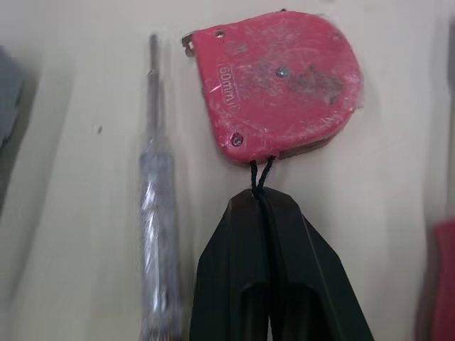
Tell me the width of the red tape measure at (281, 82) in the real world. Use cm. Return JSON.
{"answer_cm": 6.0}
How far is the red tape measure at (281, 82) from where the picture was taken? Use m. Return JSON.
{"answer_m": 0.103}
